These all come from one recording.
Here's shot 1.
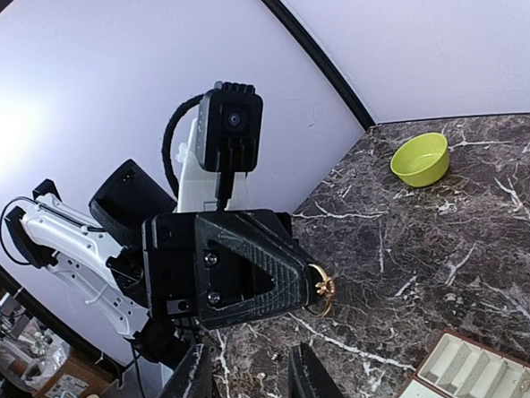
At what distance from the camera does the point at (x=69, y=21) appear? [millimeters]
556
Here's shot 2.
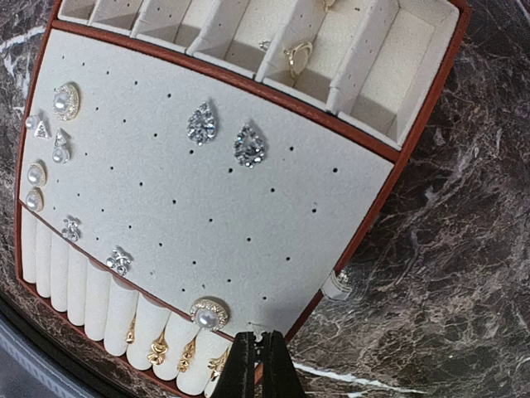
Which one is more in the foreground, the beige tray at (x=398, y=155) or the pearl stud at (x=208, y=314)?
beige tray
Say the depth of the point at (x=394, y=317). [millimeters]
117
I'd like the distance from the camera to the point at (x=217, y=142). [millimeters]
87
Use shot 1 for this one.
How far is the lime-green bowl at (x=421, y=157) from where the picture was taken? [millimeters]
524
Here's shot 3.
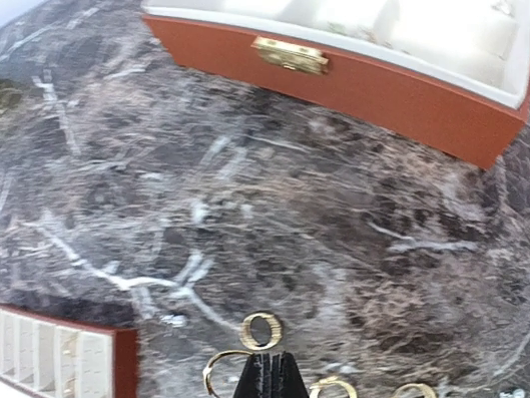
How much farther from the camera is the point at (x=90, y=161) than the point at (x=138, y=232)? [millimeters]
32
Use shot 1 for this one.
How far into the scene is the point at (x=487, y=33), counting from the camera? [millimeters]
379
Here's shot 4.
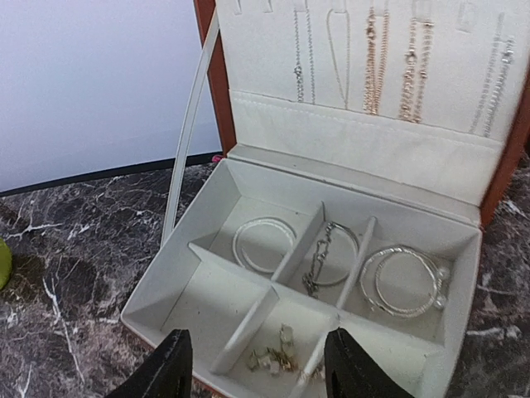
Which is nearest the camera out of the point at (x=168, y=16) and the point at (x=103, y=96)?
point at (x=168, y=16)
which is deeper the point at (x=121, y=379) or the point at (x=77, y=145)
point at (x=77, y=145)
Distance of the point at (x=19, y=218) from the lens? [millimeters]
407
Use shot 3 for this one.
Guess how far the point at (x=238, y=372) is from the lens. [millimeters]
171
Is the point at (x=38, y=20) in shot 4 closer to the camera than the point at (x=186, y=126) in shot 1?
yes
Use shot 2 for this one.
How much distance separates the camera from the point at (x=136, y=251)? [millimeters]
103
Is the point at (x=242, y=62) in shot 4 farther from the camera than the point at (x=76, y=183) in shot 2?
yes
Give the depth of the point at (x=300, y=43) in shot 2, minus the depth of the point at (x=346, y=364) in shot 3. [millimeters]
-74
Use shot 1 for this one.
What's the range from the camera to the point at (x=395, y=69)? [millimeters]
636
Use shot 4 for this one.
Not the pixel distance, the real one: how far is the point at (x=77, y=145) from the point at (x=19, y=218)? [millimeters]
208
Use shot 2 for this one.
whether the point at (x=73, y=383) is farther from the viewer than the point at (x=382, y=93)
yes
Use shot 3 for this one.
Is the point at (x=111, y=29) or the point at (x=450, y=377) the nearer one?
point at (x=450, y=377)
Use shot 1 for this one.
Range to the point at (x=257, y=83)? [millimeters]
755
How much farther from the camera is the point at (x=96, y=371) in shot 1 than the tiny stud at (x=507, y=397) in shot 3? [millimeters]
528
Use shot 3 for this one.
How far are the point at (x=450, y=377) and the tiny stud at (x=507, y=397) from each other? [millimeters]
37
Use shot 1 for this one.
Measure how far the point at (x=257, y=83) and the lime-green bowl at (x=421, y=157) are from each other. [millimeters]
446
